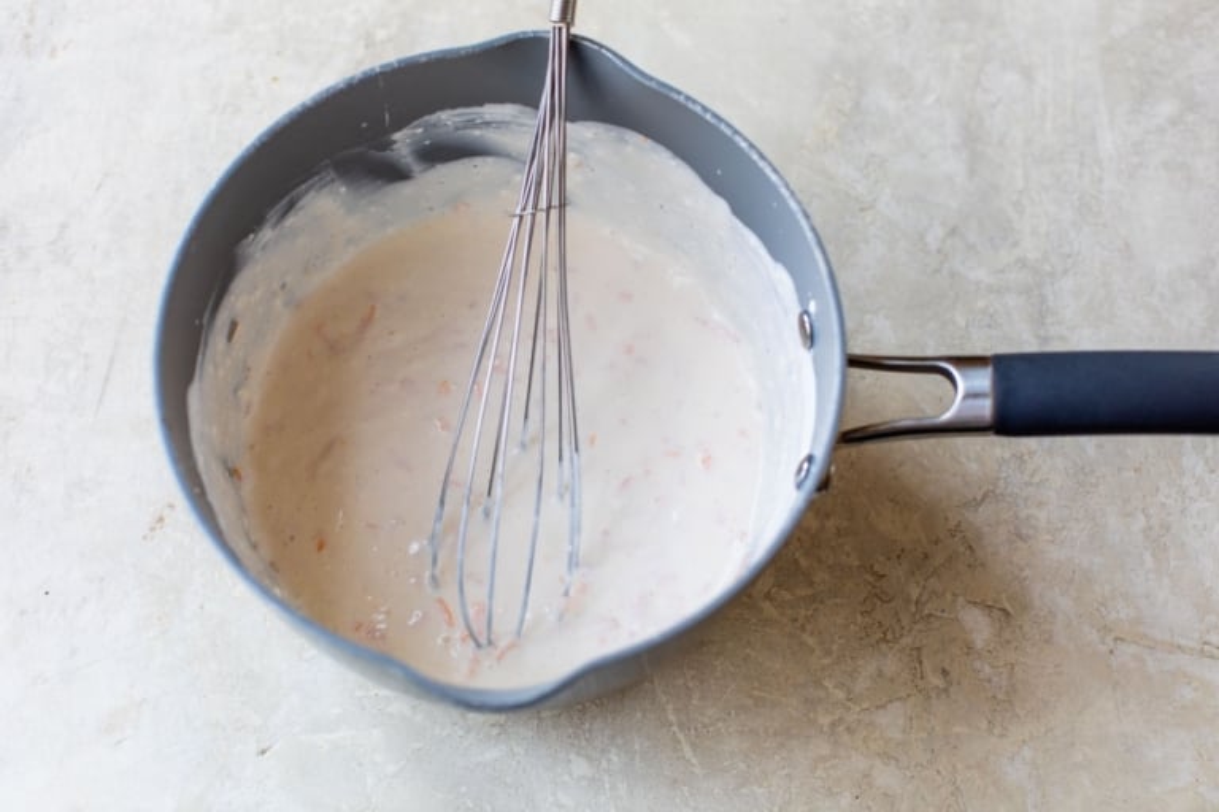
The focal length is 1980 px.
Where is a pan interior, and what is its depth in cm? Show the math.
Pixel: (400, 354)
Edges: (191, 402), (810, 387)
Apparent size = sqrt((810 - 191)^2 + (402 - 387)^2) = 619 px
Physical size ≈ 16.1 cm
Depth = focal length * physical size / apparent size = 1980 * 16.1 / 619 = 51.5 cm
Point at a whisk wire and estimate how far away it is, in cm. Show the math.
Pixel: (538, 367)
Edges: (486, 643), (562, 0)
Apparent size = sqrt((562 - 486)^2 + (643 - 0)^2) = 647 px
Physical size ≈ 16.8 cm
Depth = focal length * physical size / apparent size = 1980 * 16.8 / 647 = 51.4 cm
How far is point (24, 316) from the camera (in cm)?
53.7
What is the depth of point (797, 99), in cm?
55.8
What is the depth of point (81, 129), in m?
0.56
